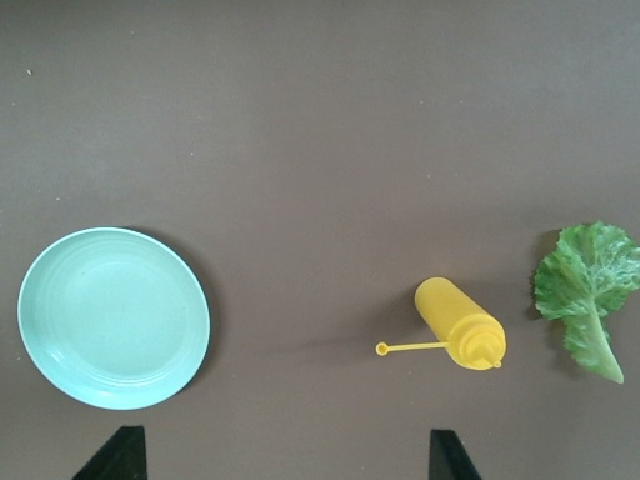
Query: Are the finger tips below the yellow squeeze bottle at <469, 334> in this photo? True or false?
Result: True.
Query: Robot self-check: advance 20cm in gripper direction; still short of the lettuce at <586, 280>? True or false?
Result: True.
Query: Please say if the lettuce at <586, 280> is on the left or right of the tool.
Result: Right.
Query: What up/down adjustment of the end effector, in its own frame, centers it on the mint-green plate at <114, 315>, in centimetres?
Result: 3.7cm down.
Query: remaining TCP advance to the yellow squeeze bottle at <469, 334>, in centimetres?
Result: 21.7cm.
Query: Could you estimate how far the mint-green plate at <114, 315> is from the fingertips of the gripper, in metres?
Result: 0.417m.
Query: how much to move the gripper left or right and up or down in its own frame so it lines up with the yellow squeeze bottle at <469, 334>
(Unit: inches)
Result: 5.0in right; 0.8in down.
